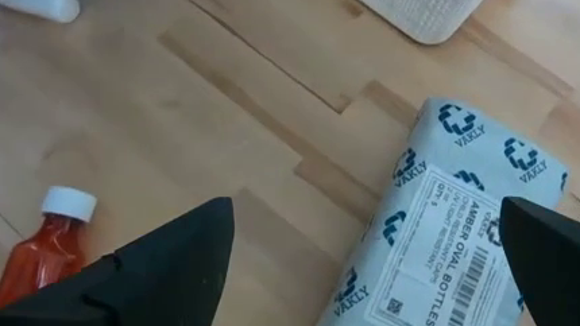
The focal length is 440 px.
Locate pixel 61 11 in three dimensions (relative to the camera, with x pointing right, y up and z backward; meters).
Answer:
(-0.179, 0.120, -0.362)

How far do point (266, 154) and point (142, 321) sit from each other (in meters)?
0.268

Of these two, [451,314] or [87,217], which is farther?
[87,217]

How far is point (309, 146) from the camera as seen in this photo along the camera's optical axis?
335 mm

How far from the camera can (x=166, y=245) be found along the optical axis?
80 millimetres

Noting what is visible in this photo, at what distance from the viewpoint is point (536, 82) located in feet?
1.130

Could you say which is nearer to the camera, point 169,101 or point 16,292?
point 16,292

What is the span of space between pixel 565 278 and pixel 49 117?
14.18 inches

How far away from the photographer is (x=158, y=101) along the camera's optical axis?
0.349m

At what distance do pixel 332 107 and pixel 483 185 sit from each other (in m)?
0.130

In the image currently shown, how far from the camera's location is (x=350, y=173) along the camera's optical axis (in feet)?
1.075

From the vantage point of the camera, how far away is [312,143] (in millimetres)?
335

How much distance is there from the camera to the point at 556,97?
0.340 metres

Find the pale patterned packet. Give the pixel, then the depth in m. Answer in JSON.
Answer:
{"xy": [449, 270], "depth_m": 0.259}

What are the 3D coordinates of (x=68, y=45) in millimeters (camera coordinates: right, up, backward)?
(-176, 94, -366)

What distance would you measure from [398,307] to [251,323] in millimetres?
103

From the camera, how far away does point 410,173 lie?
0.898 ft
